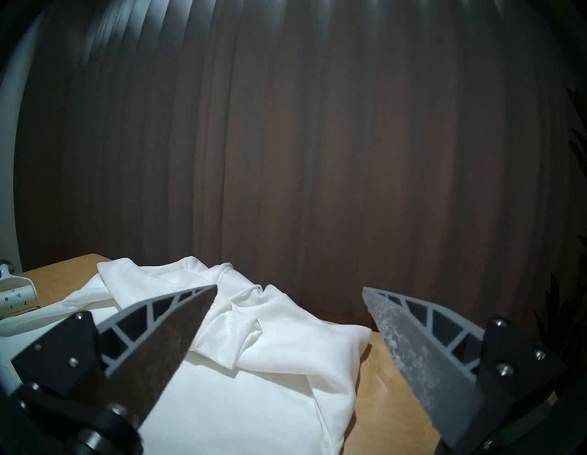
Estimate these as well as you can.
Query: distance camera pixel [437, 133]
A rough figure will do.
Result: Roughly 77 cm.
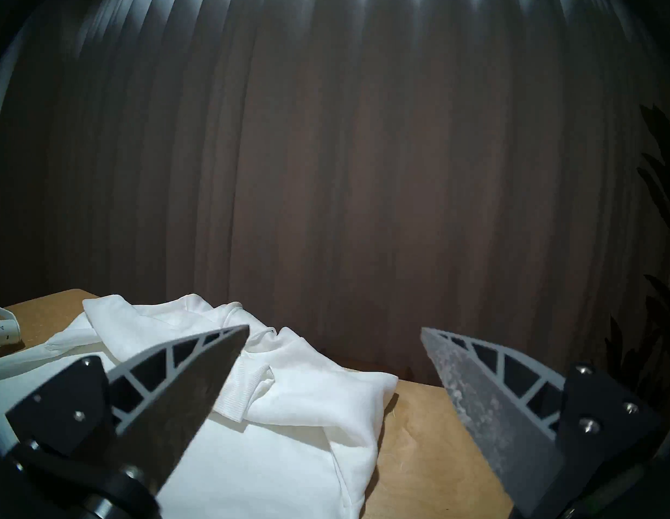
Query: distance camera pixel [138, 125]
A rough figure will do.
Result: Roughly 114 cm.
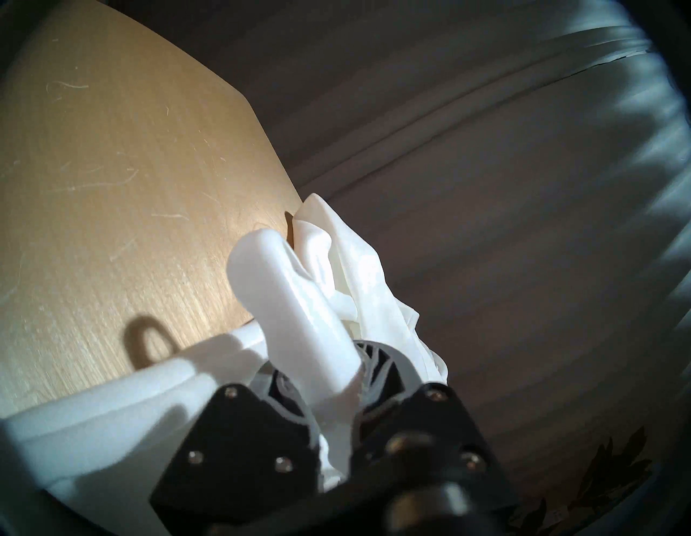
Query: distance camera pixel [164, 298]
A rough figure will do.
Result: Roughly 12 cm.
